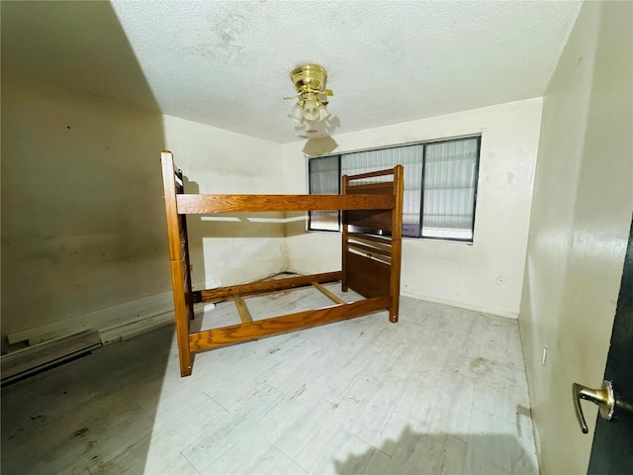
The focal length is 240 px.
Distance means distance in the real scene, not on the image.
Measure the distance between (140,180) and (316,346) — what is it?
2285 mm

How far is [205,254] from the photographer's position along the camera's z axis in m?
3.03

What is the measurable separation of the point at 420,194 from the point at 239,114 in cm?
222

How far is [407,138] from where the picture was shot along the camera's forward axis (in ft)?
9.31

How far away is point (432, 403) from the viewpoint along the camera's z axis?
1.44m

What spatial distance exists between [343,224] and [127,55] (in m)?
2.34

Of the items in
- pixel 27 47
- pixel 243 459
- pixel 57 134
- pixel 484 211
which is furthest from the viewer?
pixel 484 211

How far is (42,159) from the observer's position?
188 centimetres

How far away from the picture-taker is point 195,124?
9.20ft

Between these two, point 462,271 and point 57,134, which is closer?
point 57,134

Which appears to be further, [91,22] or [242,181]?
[242,181]

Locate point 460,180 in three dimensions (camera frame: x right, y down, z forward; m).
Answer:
(1.57, -0.62, 2.66)

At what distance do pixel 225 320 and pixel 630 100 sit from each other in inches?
109

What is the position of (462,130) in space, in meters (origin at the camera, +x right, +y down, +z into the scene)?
(1.51, -1.11, 2.53)

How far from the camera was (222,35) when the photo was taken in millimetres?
1349

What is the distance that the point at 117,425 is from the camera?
1320 millimetres

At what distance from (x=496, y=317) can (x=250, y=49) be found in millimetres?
3135

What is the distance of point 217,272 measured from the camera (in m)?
3.16

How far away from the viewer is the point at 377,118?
107 inches

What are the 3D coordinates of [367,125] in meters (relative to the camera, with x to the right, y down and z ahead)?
(0.62, -1.36, 2.96)

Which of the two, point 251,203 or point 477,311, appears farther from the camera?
point 477,311

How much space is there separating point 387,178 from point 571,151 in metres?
2.09

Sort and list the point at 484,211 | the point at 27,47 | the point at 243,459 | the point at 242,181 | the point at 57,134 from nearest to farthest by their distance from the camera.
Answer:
the point at 243,459, the point at 27,47, the point at 57,134, the point at 484,211, the point at 242,181
